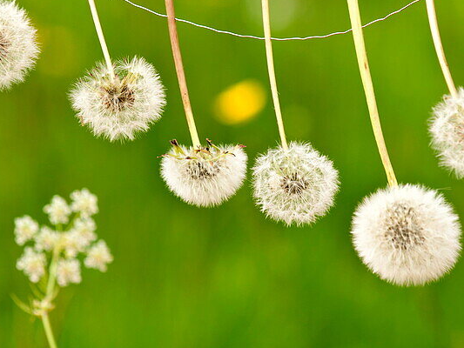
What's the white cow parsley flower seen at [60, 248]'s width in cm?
About 4.2 cm
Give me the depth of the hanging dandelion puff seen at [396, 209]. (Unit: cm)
About 37.9 cm
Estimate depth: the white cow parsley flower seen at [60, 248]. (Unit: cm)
About 42.0 cm
